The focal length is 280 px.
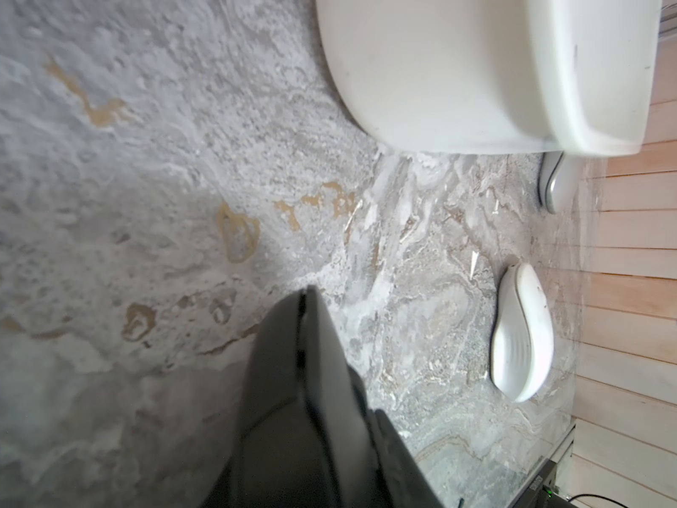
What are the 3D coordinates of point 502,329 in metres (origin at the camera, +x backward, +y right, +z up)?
(-0.229, 0.126, -0.055)

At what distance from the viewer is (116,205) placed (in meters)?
0.061

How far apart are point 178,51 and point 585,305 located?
71.3cm

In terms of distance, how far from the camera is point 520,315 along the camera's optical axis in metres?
0.219

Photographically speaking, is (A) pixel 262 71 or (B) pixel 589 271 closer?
(A) pixel 262 71

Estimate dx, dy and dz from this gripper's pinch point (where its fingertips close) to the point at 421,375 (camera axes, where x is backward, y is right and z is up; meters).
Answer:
(-0.069, 0.052, -0.012)

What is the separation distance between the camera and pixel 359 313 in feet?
0.400

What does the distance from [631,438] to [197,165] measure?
2.767ft

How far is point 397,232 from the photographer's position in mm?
135

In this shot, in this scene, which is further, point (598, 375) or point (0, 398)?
point (598, 375)

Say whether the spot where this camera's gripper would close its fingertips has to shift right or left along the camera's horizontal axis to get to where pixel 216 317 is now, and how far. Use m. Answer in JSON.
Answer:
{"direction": "left", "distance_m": 0.029}

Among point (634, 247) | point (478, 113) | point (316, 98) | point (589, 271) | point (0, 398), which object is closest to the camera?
point (0, 398)

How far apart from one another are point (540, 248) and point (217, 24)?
0.339 metres

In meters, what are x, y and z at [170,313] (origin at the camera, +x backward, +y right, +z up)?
(-0.071, -0.044, -0.014)

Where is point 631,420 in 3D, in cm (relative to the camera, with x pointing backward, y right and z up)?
(-57.3, 55.1, -29.5)

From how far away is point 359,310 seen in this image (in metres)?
0.121

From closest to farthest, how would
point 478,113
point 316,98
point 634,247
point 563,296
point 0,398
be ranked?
point 0,398 → point 478,113 → point 316,98 → point 563,296 → point 634,247

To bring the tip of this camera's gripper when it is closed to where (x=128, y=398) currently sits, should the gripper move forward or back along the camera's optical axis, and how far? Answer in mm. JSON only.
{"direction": "back", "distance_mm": 29}

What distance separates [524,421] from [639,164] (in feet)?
1.890

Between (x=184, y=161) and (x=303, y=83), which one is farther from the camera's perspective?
(x=303, y=83)

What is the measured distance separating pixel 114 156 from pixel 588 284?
2.324 ft

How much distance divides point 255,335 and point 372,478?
0.157 feet

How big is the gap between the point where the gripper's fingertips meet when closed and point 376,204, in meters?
0.081

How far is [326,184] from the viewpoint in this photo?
0.340 ft

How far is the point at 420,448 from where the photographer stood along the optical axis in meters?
0.169

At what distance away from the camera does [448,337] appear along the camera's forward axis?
7.18 inches

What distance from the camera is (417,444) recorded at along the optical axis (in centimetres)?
16.7
